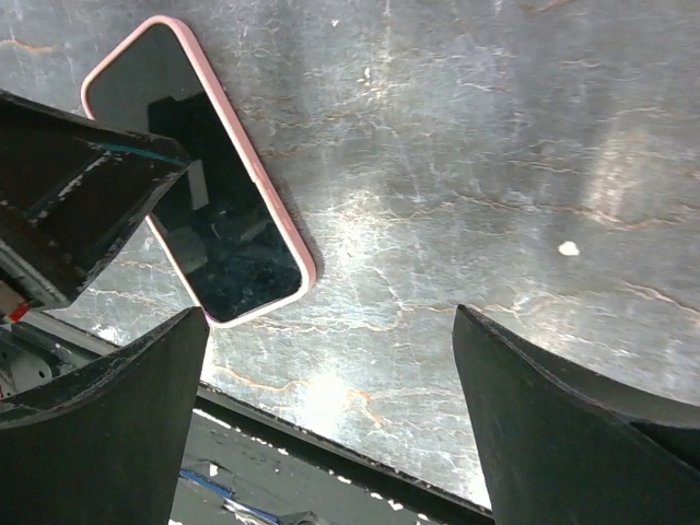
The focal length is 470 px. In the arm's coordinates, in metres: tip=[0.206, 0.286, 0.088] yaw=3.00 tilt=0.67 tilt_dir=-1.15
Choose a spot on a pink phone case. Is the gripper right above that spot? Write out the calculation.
Pink phone case: pixel (187, 38)
Going straight down, the gripper lands at: (397, 247)
Offset right in the picture ≈ -0.102 m
Offset up in the picture ≈ 0.094 m
Picture right, in the arm's axes = (cos(yaw), sin(yaw)) = (cos(3.00), sin(3.00)) = (-0.990, 0.141)
Picture up, in the arm's axes = (-sin(yaw), cos(yaw)) = (-0.141, -0.990)
Move = offset right × picture right + offset up × picture up = -0.102 × (-0.990, 0.141) + 0.094 × (-0.141, -0.990) = (0.088, -0.107) m
Target = tip + move = (0.206, 0.286) + (0.088, -0.107) = (0.294, 0.179) m
Distance to move = √(0.088² + (-0.107)²) = 0.139 m
Lined up (within 0.02 m)? 0.139 ≥ 0.02, so no
